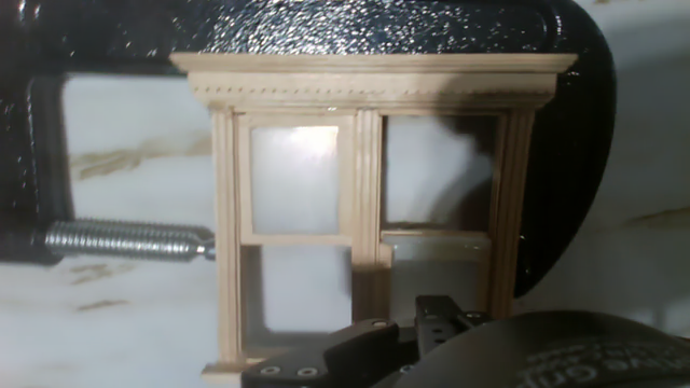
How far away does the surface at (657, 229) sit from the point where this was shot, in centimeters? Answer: 23.6cm.
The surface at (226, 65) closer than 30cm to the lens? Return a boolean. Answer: True
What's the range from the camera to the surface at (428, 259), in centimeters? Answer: 22.5cm.
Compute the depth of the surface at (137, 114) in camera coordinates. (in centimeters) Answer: 24.1cm.
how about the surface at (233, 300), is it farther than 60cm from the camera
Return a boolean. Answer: False
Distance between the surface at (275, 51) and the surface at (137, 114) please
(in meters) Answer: 0.079m.
